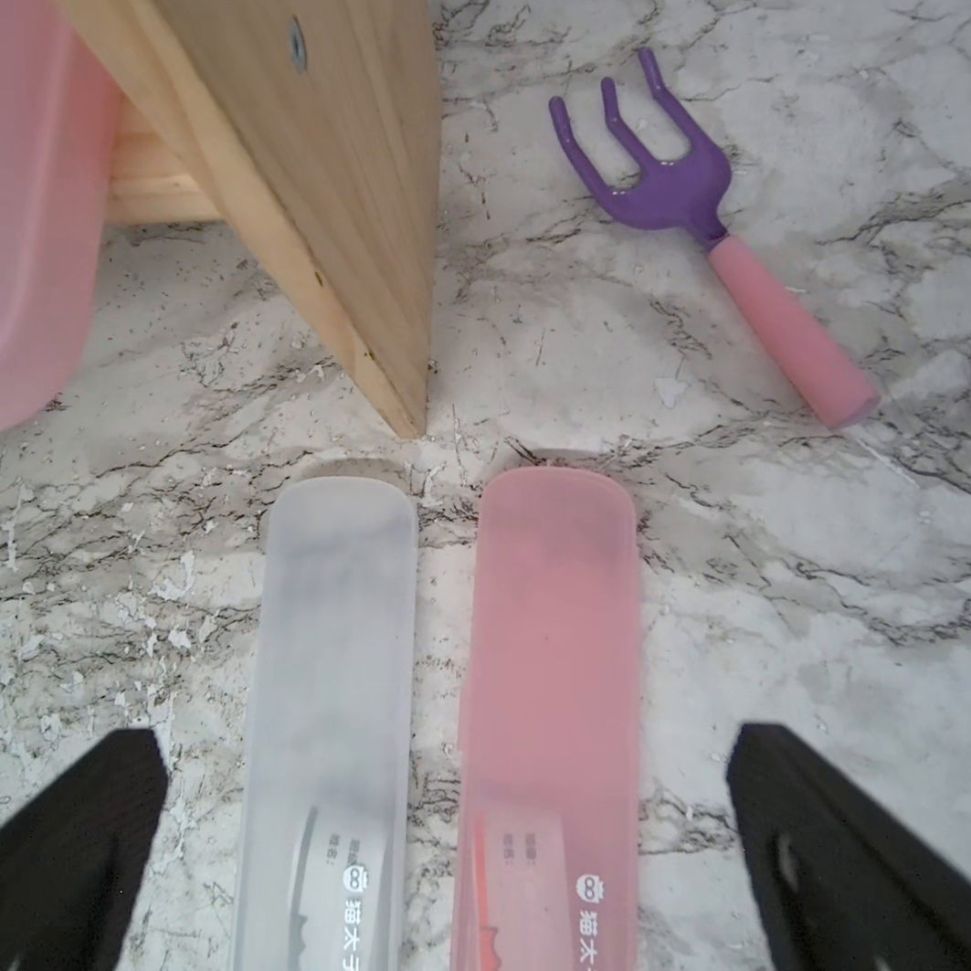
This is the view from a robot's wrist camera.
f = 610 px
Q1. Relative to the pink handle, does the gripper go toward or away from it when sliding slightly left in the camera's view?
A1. away from

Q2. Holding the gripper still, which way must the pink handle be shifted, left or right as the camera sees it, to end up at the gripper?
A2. left

